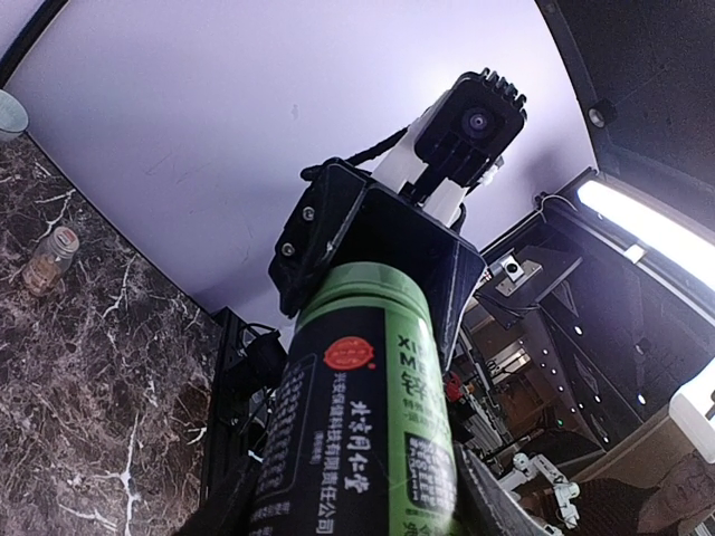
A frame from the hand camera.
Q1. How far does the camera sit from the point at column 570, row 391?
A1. 540.4 cm

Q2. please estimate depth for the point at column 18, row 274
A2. 37.3 cm

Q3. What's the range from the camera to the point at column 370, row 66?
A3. 63.7 cm

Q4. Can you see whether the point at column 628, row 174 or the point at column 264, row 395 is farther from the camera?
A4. The point at column 628, row 174

